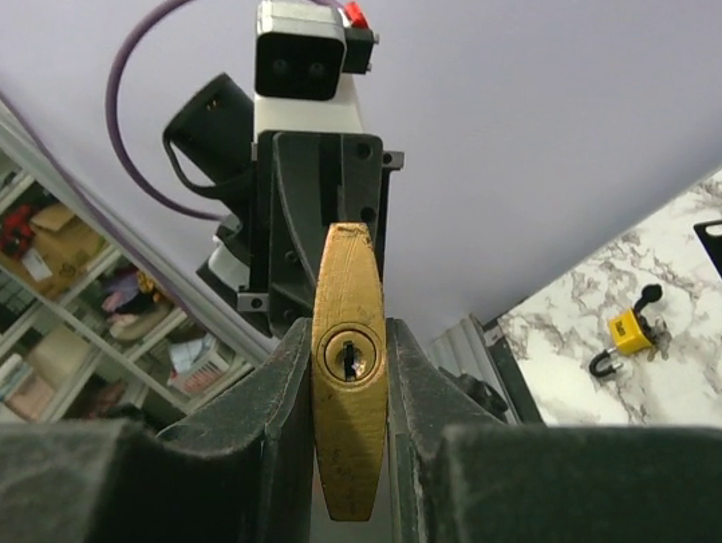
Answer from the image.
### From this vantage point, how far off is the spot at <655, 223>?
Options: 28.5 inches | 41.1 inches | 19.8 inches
28.5 inches

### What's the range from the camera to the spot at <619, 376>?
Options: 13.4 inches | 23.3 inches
23.3 inches

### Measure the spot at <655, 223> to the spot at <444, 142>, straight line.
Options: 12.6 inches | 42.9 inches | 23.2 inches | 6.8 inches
12.6 inches

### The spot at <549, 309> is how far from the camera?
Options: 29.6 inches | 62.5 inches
29.6 inches

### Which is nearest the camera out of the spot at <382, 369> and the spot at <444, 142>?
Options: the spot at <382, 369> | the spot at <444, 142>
the spot at <382, 369>

